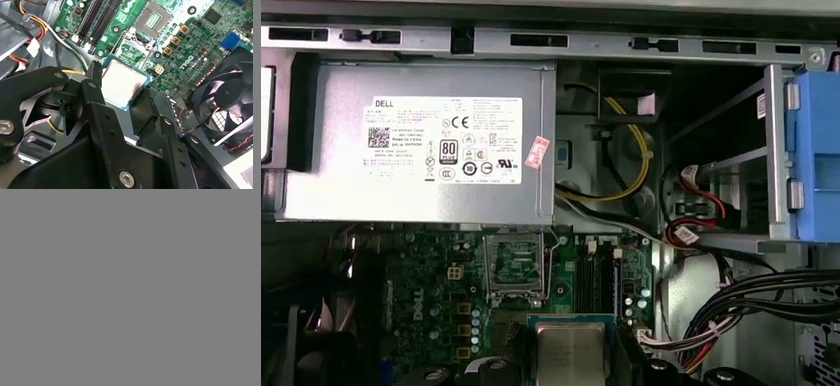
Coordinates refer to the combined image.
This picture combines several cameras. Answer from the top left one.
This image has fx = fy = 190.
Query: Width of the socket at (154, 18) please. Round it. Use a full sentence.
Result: The real width of the socket at (154, 18) is roughly 0.04 metres.
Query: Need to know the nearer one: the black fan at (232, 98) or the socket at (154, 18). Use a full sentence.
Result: Of the black fan at (232, 98) and the socket at (154, 18), the shallower in depth is the black fan.
